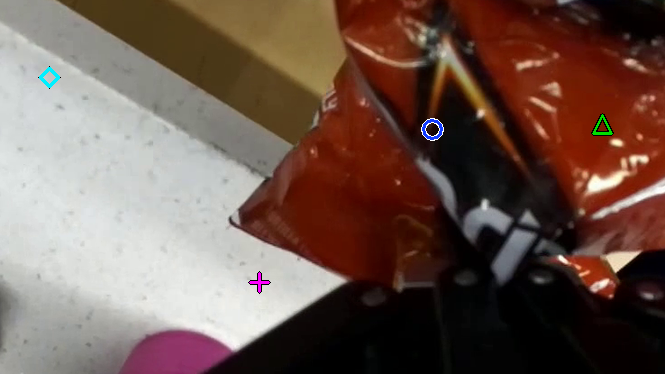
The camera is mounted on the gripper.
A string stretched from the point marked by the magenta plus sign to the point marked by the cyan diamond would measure 4.5 in.
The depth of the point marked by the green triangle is 5.0 in.
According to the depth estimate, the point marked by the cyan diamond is 9.4 in from the camera.
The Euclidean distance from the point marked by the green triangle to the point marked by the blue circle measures 1.3 in.
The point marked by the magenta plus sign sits 11.2 in from the camera.
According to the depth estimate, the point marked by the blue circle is 5.1 in from the camera.
